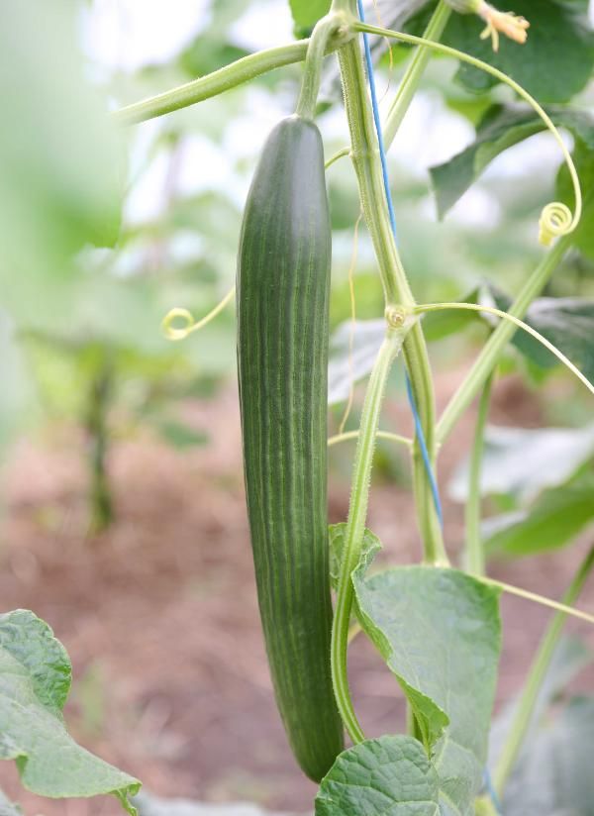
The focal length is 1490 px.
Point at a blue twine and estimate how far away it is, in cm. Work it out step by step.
Position in the image: (411, 392)
Opposite edges: (357, 0), (500, 808)
Span in the image = sqrt((500 - 357)^2 + (808 - 0)^2) = 821 px
Real span: about 43.3 cm
Distance from the camera = focal length * real span / span in the image = 1490 * 43.3 / 821 = 78.6 cm
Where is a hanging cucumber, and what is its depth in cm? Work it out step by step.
Position in the image: (291, 428)
Opposite edges: (281, 121), (316, 779)
Span in the image = sqrt((316 - 281)^2 + (779 - 121)^2) = 659 px
Real span: about 29.1 cm
Distance from the camera = focal length * real span / span in the image = 1490 * 29.1 / 659 = 65.8 cm
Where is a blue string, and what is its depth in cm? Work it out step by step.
Position in the image: (424, 449)
Opposite edges: (406, 375), (442, 526)
Span in the image = sqrt((442 - 406)^2 + (526 - 375)^2) = 155 px
Real span: about 7.9 cm
Distance from the camera = focal length * real span / span in the image = 1490 * 7.9 / 155 = 75.9 cm
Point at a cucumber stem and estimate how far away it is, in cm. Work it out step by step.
Position in the image: (394, 283)
Opposite edges: (346, 46), (445, 561)
Span in the image = sqrt((445 - 346)^2 + (561 - 46)^2) = 524 px
Real span: about 24.5 cm
Distance from the camera = focal length * real span / span in the image = 1490 * 24.5 / 524 = 69.7 cm
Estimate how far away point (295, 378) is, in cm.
64.9
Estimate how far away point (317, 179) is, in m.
0.65
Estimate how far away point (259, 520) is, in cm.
67.0
